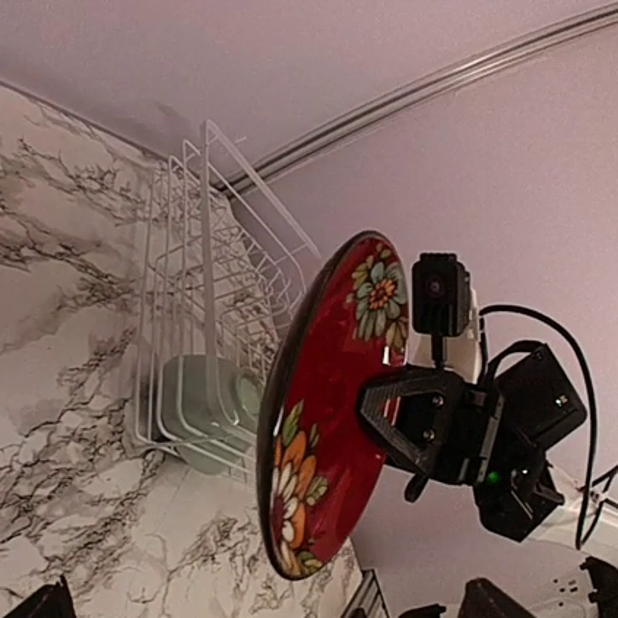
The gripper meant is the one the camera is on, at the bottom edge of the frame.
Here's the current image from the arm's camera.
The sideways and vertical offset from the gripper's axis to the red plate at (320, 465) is 2.5 centimeters to the right and 4.3 centimeters down.
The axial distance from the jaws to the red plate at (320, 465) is 11.0 centimeters.
